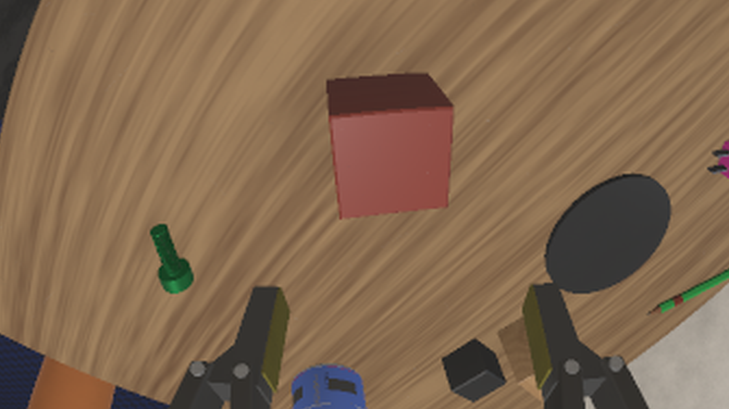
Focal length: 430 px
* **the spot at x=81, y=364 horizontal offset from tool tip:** left 25cm
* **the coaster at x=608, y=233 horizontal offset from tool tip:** right 13cm
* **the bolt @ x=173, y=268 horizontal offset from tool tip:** left 12cm
